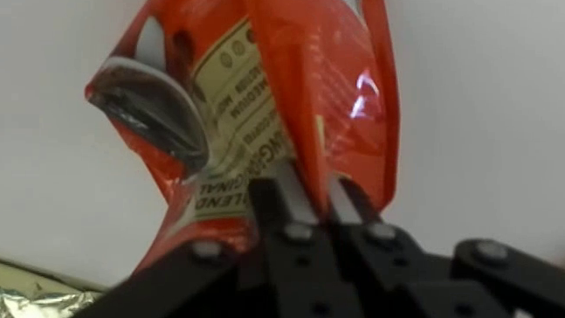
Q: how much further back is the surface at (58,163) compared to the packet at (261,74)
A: 151 millimeters
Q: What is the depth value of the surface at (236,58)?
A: 171 millimeters
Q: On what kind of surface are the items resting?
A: A plain, pale surface.
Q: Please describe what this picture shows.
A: A crumpled red packet with a pale printed label lies on a pale surface beneath a dark gripper, with part of a shiny silver item at the lower left.
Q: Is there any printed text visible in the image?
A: Yes, there is.
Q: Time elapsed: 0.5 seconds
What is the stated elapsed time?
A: The stated elapsed time is 0.5 seconds.
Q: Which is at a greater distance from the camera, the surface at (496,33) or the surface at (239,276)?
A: the surface at (496,33)
